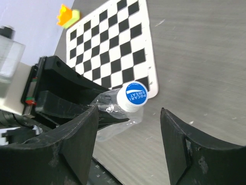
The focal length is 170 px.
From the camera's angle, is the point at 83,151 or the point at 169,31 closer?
the point at 83,151

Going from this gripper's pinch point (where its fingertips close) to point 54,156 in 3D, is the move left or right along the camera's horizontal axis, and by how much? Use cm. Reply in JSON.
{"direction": "left", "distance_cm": 3.3}

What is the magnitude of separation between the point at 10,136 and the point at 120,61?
33.1 centimetres

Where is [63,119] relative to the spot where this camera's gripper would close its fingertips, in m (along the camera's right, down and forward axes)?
(-0.073, 0.014, 0.046)

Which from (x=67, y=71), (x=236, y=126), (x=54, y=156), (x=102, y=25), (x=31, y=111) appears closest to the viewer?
(x=54, y=156)

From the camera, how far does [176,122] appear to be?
10.3cm

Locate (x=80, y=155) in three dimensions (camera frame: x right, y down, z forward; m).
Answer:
(-0.025, 0.038, 0.101)

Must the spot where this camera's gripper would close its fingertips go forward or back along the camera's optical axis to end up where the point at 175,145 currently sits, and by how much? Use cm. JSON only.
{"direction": "back", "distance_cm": 5.4}

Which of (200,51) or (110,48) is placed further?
(110,48)

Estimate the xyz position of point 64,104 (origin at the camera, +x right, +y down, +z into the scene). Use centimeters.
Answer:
(-6.6, 1.3, 19.2)

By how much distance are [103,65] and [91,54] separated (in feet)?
0.238

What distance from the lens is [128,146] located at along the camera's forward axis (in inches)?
14.94

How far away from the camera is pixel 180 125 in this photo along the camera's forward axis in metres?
0.099

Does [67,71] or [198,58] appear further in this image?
[198,58]

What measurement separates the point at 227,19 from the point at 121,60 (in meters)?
0.250

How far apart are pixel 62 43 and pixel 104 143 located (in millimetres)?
423

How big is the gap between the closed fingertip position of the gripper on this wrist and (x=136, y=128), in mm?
238

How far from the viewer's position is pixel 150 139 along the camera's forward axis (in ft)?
1.148

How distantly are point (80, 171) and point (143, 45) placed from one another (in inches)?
13.89

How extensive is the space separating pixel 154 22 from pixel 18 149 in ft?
1.351

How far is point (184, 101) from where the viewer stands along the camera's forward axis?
0.320 meters

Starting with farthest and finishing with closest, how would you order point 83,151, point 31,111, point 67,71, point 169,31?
point 169,31 → point 67,71 → point 31,111 → point 83,151

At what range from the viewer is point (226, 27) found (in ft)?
0.975

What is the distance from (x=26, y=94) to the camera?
0.601 ft

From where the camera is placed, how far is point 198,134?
85 mm

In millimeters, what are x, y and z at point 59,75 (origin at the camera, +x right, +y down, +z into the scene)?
(-75, -20, 201)

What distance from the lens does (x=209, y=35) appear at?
12.32 inches
